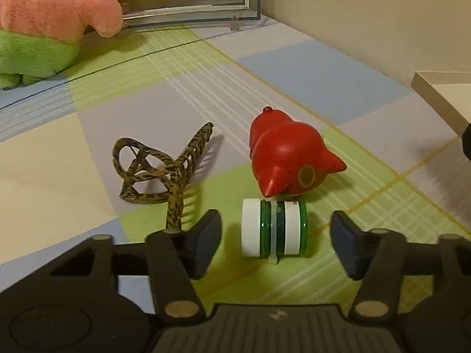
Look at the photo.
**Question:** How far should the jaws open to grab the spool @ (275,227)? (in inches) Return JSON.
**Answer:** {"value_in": 1.3}

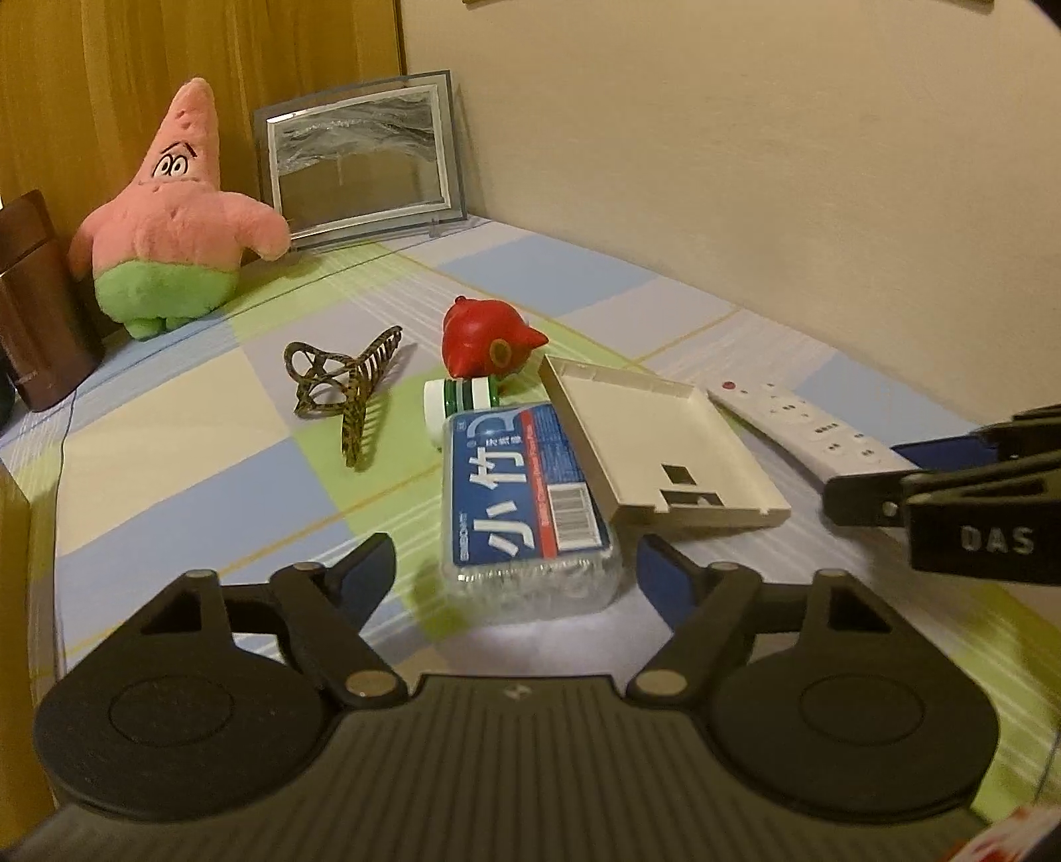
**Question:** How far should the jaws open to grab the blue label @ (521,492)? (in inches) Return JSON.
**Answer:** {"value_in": 1.8}

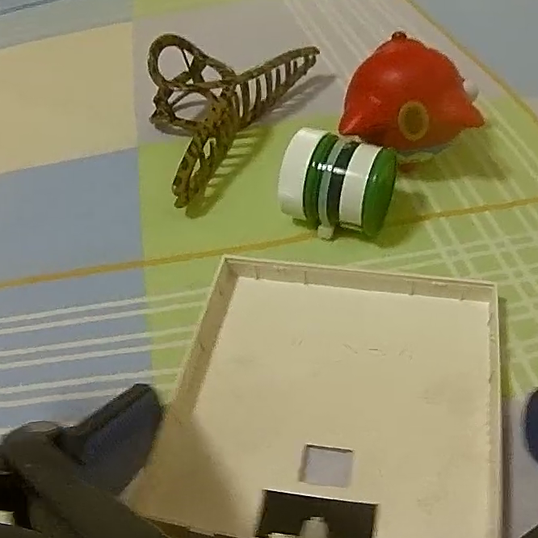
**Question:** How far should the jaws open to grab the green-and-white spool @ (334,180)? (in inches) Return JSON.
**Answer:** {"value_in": 1.5}

